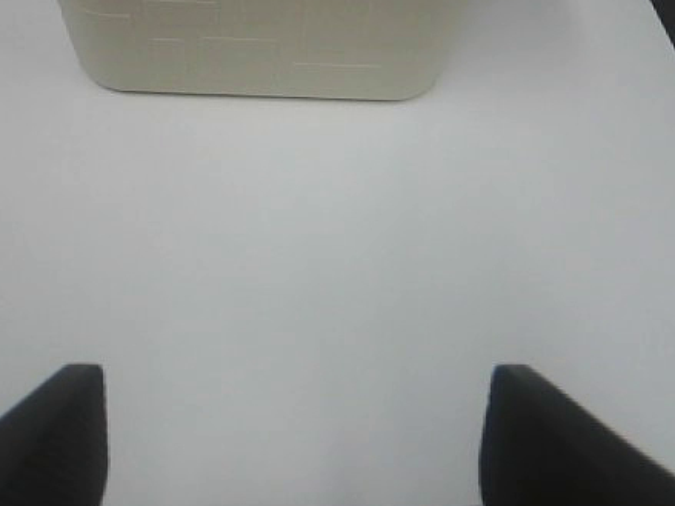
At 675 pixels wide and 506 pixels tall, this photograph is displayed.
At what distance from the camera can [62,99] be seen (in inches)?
15.95

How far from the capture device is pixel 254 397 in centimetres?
33.3

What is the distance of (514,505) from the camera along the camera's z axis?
0.11 meters

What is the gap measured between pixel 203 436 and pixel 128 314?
67 millimetres

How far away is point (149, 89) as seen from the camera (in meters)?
0.41

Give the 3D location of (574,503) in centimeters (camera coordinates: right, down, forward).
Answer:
(2.7, 2.8, 9.1)

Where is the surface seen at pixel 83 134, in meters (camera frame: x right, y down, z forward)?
(-0.133, -0.062, 0.395)

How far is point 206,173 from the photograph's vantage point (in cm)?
39.0

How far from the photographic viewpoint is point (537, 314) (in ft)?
1.20

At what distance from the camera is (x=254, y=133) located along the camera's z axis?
1.331 feet

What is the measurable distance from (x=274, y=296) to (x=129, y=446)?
0.09 metres

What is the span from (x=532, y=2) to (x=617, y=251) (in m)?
0.18

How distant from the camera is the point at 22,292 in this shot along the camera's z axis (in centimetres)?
34.7

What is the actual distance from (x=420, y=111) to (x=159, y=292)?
0.17 metres

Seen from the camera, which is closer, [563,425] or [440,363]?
[563,425]

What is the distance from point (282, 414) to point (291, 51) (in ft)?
0.59

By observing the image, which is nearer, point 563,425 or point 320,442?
point 563,425

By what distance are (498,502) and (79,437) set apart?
6.0 cm

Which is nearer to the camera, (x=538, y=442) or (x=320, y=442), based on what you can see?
(x=538, y=442)

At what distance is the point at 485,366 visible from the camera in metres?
0.35

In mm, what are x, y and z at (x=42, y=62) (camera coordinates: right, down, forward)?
(-164, -106, 416)
